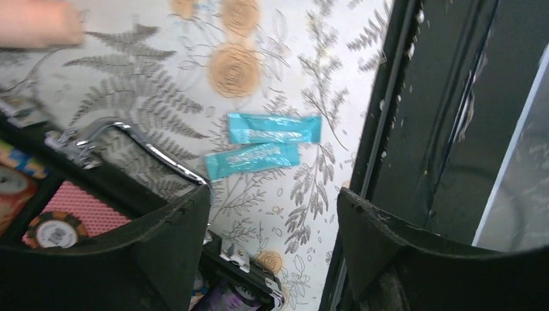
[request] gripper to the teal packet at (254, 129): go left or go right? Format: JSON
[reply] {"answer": "left"}
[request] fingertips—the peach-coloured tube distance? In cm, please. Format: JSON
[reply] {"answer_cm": 17.4}
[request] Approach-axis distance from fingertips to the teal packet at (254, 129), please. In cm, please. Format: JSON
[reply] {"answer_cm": 8.0}
